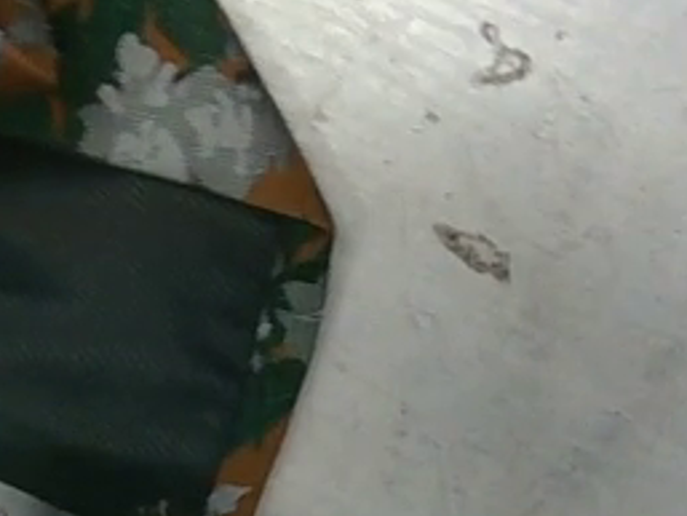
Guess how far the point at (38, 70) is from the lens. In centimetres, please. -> 12.8 cm
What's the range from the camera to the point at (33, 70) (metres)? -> 0.127 m
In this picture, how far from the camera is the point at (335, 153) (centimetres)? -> 15.7 cm
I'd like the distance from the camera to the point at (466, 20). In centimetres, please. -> 15.5 cm
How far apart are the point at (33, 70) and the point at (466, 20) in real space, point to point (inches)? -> 2.2 in
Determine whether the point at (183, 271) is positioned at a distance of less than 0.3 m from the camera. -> yes
